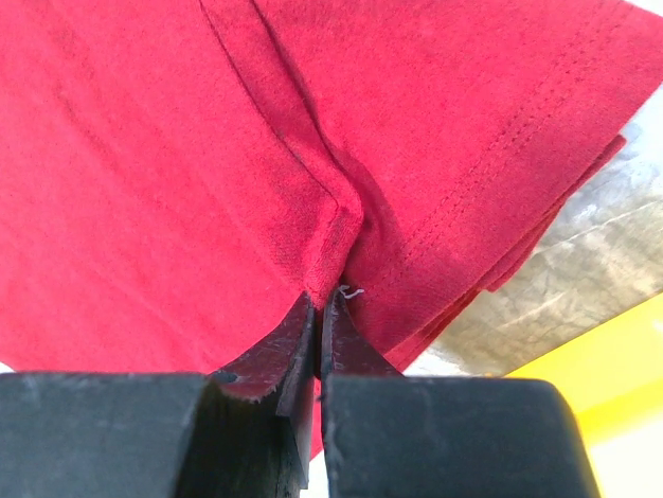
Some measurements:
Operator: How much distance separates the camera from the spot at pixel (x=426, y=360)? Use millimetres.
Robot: Roughly 189 millimetres
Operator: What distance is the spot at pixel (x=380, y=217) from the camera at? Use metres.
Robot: Roughly 0.155 metres
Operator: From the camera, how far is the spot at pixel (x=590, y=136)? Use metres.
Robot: Roughly 0.132 metres
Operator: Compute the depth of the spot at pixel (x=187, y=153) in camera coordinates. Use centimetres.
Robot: Roughly 17.0 centimetres
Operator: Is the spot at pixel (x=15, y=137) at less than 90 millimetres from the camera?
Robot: No
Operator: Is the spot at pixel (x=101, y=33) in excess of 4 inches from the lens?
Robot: Yes
